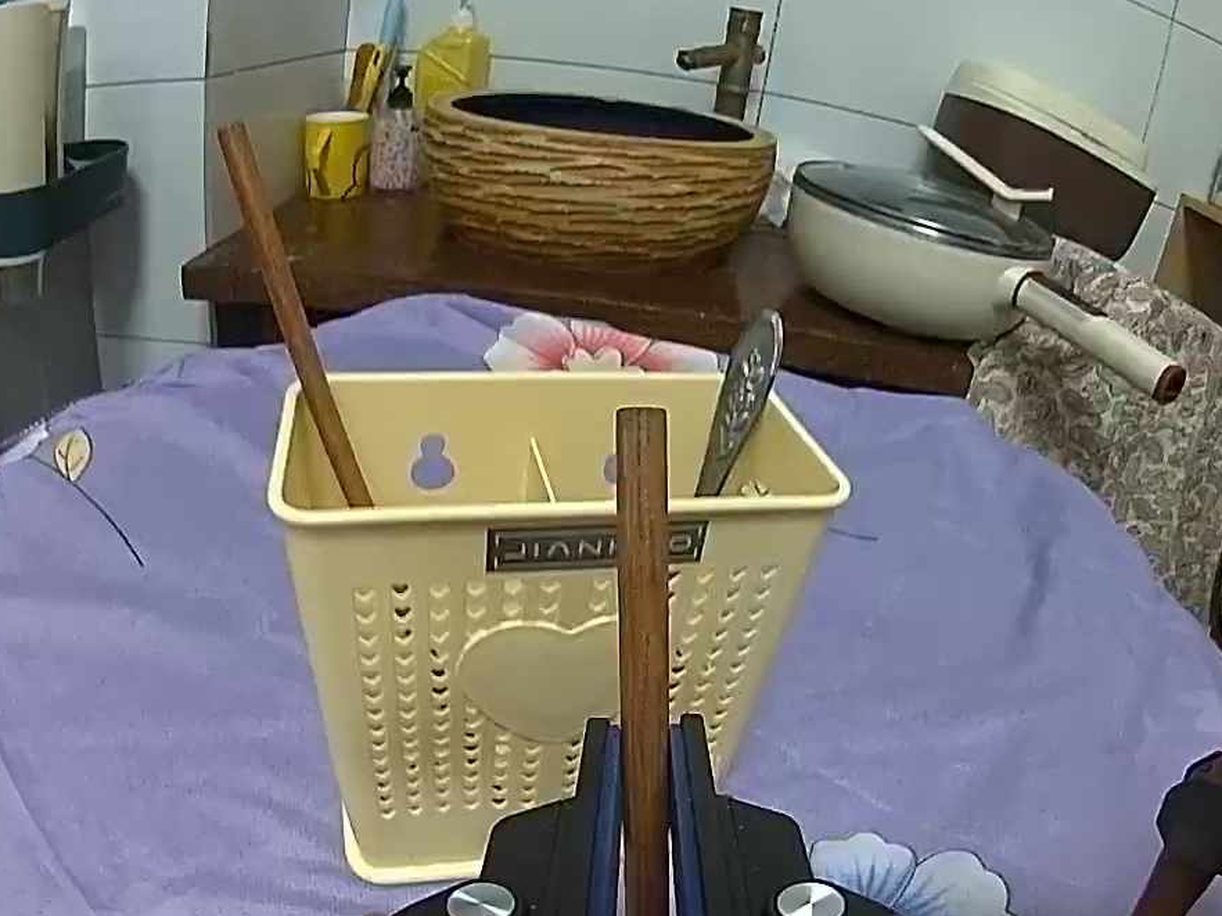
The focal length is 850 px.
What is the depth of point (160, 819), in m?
0.258
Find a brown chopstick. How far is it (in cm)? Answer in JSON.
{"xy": [646, 643], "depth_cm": 11.4}
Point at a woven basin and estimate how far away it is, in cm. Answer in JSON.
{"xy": [601, 169], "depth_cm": 71.8}
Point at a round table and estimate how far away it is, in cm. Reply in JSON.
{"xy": [99, 643], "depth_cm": 31.8}
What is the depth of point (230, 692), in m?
0.315
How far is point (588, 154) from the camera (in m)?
0.709
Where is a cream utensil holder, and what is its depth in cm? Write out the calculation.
Location: (559, 621)
Edges: (305, 643), (825, 529)
Size in pixels = √((825 − 305)² + (643 − 529)²) = 532 px
Physical size ≈ 13.4 cm
Distance = focal length × physical size ÷ size in pixels = 850 × 13.4 ÷ 532 = 21.4 cm
